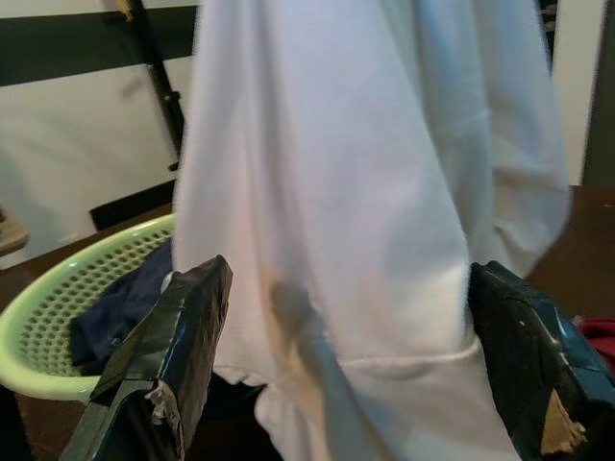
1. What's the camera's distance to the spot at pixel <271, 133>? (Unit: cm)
~12.1cm
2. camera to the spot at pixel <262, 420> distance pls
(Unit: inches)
~6.4in
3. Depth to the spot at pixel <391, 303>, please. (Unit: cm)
~9.5cm
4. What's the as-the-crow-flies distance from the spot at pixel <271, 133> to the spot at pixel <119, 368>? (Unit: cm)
~7.9cm
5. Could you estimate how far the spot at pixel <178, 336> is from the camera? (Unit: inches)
~2.8in
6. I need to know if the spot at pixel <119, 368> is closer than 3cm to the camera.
nope
